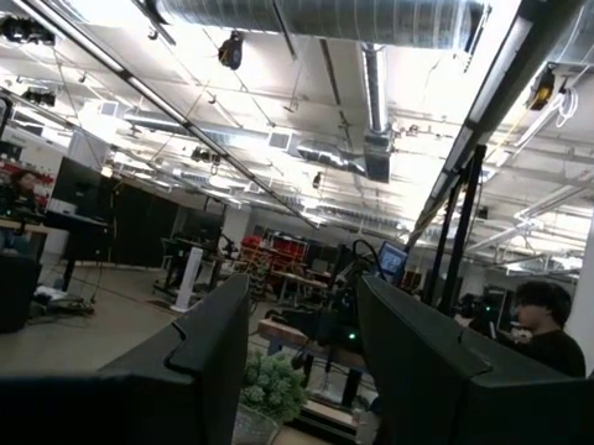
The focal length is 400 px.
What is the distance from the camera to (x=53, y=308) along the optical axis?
10.209ft

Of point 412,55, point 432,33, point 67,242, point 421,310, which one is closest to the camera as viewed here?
point 421,310

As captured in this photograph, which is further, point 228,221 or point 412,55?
point 228,221

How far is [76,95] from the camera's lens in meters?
4.500

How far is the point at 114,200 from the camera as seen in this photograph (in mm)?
4663

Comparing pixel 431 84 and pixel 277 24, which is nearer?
pixel 277 24

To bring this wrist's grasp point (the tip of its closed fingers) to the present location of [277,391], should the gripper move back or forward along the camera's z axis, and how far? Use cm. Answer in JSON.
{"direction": "forward", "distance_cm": 49.2}

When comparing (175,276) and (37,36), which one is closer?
(37,36)

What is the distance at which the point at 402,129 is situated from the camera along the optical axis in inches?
139.79

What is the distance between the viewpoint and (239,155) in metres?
4.862

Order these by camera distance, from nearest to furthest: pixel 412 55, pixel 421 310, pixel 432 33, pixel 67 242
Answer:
1. pixel 421 310
2. pixel 432 33
3. pixel 412 55
4. pixel 67 242

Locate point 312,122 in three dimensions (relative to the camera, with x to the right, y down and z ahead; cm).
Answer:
(14.5, -98.2, 397.8)

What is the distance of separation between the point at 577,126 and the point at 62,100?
5005 millimetres

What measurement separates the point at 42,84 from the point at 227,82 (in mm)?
2382

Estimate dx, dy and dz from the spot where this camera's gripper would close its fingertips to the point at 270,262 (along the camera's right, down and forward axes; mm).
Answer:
(-329, 459, 4665)

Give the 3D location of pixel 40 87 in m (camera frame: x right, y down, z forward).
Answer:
(-2.909, -1.536, 4.357)

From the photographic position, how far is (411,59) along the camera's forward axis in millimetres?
2697

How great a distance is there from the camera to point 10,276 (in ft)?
8.675

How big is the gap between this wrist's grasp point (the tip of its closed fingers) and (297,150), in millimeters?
4325

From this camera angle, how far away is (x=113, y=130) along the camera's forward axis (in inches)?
181.42

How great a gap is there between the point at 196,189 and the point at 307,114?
1965 mm

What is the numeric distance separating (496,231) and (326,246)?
6.369 feet

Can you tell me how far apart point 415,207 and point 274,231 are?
1717 millimetres

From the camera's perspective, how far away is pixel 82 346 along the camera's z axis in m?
2.624

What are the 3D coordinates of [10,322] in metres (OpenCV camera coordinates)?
(-1.976, 0.687, 2.626)

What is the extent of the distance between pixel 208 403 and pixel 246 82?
145.55 inches

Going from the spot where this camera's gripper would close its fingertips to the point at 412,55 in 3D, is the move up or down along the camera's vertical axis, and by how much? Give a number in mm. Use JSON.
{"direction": "up", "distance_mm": 1114}
